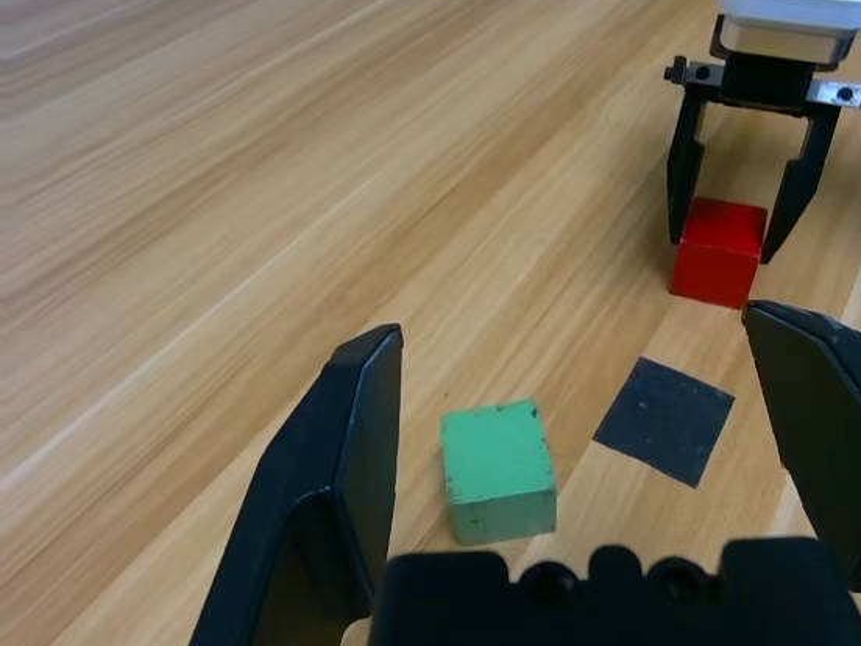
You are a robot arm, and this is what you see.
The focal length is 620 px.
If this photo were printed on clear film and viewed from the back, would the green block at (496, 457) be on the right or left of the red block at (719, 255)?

right

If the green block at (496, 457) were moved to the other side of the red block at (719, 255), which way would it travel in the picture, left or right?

right

